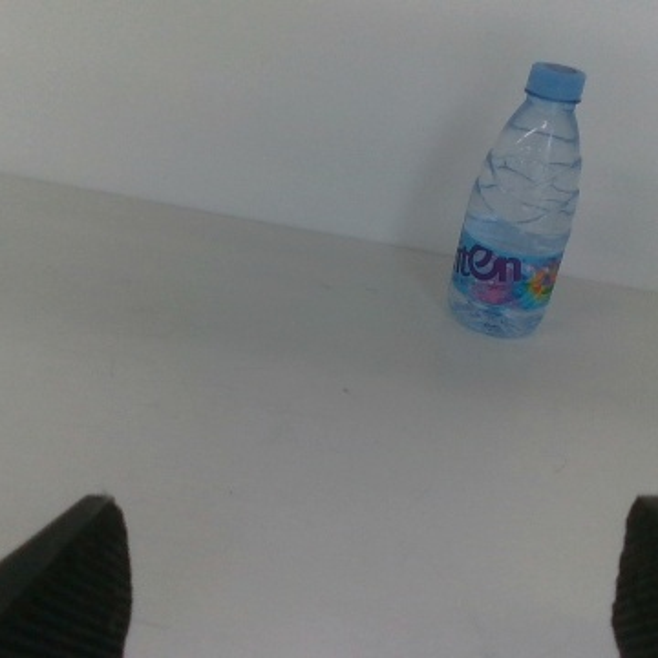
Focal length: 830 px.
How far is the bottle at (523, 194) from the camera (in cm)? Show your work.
Physical size ≈ 16.8 cm
Opposite edges: (491, 333), (555, 64)
Size in the image = sqrt((555 - 491)^2 + (333 - 64)^2) = 277 px
Depth = focal length * physical size / size in the image = 830 * 16.8 / 277 = 50.3 cm
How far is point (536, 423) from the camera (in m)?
0.46
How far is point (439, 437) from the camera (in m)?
0.43
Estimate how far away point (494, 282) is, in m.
0.52
